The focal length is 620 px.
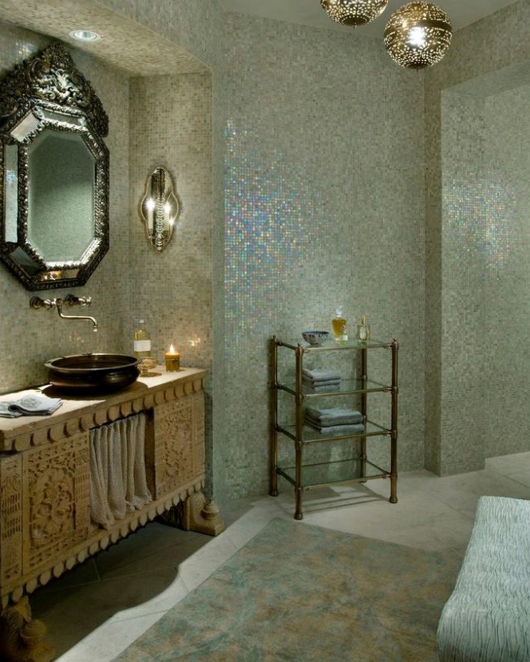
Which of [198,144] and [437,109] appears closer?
[198,144]

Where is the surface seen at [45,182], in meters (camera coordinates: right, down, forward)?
(-1.09, -0.73, 3.07)

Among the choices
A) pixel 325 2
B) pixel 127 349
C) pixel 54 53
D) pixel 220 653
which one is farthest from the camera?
pixel 127 349

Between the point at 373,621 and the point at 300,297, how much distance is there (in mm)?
2051

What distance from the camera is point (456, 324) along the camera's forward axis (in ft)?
14.1

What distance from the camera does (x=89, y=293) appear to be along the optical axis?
345 centimetres

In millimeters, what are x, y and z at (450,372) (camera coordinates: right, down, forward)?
(1281, 289, 4300)

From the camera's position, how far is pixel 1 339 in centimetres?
290

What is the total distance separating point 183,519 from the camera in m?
3.48

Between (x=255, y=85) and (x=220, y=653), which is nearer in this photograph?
(x=220, y=653)

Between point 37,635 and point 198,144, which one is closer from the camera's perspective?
point 37,635

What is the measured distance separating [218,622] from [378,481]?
1.98 metres

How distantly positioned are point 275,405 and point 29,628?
2005 millimetres

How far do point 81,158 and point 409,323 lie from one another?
243cm

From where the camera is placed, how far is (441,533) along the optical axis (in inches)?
135

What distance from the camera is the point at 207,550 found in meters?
3.22

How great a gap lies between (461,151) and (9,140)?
2896mm

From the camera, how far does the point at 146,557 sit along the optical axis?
3.15 meters

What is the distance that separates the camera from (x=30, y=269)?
118 inches

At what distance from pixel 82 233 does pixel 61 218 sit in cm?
17

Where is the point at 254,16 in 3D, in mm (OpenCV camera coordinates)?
(-65, -1902, 3771)

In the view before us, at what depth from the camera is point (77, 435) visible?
2595 millimetres

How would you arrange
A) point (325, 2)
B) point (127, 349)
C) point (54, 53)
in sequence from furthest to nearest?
1. point (127, 349)
2. point (54, 53)
3. point (325, 2)
